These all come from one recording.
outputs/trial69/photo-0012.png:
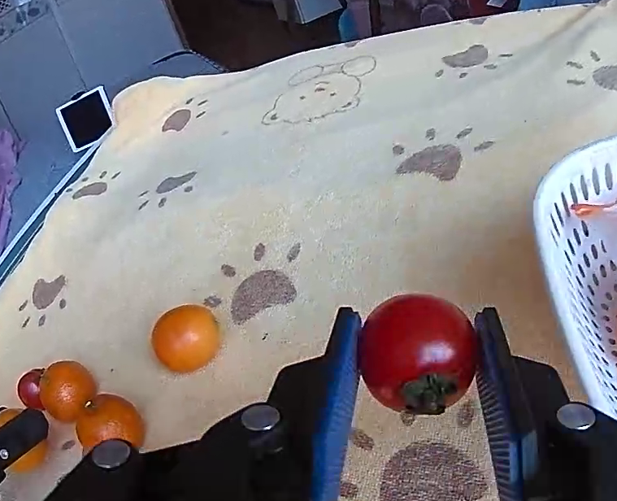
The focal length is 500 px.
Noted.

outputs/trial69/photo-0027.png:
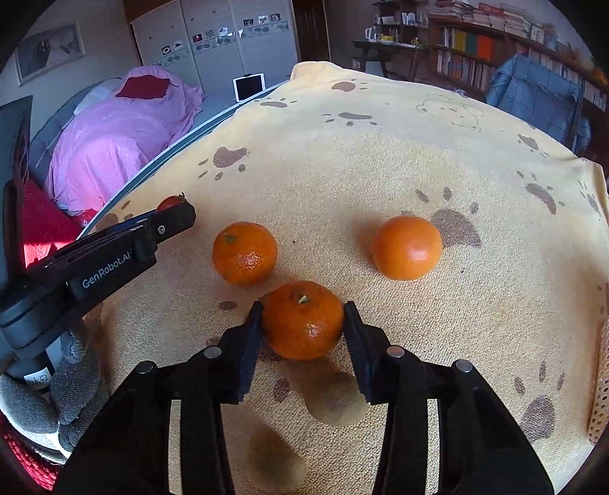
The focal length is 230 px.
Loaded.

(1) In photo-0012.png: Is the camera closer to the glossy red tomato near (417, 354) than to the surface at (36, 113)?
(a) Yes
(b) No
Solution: (a) Yes
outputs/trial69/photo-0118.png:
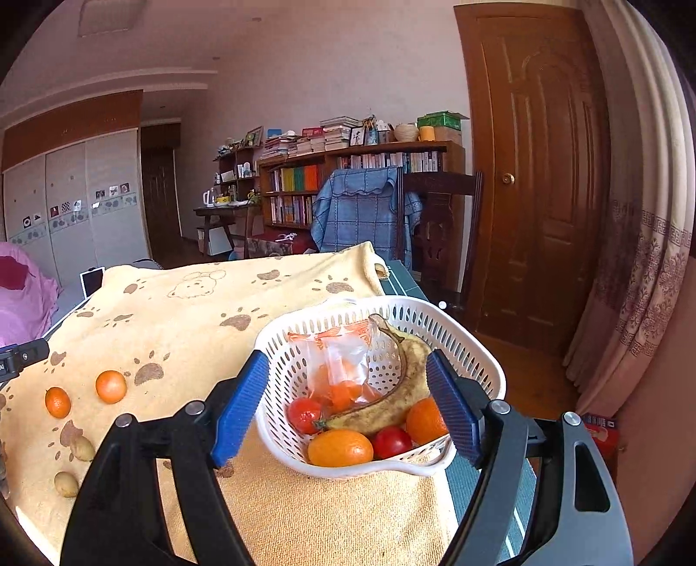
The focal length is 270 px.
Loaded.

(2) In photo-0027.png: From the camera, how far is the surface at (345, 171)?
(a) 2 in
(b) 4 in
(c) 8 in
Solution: (c) 8 in
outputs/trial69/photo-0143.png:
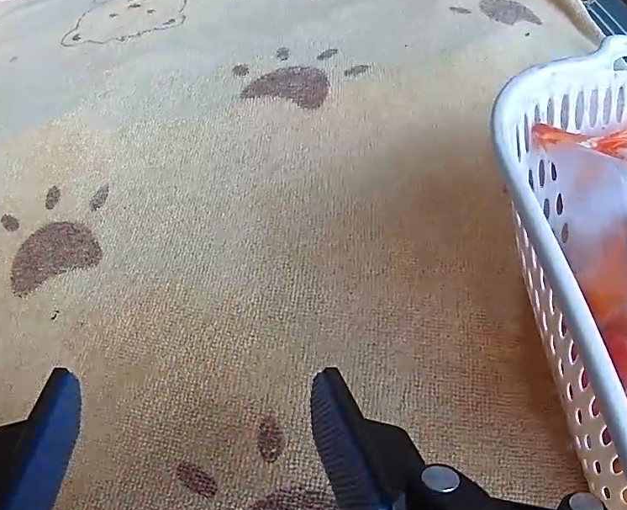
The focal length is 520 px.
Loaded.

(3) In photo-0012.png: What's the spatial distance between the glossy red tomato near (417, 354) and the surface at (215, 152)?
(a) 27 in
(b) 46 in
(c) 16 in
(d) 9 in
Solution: (c) 16 in
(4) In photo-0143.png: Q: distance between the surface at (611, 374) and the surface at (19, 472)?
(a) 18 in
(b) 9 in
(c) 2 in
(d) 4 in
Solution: (d) 4 in
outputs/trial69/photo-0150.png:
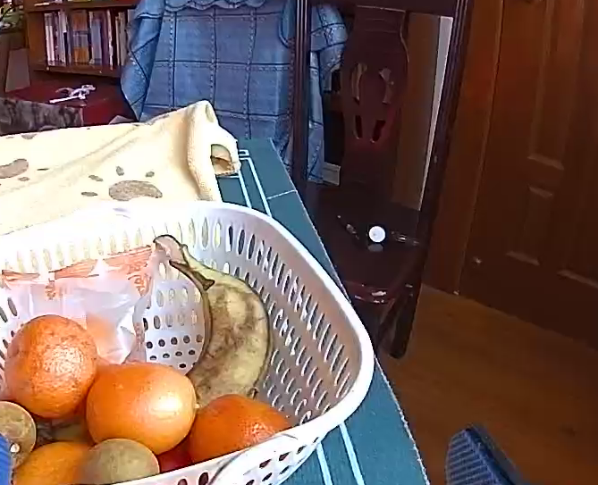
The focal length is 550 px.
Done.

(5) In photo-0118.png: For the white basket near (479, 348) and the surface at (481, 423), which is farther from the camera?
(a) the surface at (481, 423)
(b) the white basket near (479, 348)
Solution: (b) the white basket near (479, 348)
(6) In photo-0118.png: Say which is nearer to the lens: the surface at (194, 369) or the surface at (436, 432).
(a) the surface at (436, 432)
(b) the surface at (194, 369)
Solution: (a) the surface at (436, 432)
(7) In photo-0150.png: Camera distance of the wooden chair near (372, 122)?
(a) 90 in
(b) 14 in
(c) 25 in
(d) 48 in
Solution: (d) 48 in
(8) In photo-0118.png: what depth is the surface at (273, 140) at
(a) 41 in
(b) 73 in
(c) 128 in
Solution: (b) 73 in
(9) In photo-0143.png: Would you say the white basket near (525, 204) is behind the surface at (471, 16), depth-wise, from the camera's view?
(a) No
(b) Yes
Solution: (a) No
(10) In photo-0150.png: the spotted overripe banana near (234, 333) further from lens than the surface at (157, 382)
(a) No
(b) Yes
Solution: (b) Yes
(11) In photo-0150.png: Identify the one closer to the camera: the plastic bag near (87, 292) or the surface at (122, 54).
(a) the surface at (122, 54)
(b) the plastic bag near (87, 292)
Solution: (b) the plastic bag near (87, 292)
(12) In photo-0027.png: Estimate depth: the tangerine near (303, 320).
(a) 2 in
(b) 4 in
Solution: (b) 4 in
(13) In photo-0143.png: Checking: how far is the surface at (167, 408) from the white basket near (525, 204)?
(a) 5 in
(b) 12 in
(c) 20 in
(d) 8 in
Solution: (a) 5 in
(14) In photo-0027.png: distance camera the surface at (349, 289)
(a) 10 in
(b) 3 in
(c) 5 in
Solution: (c) 5 in
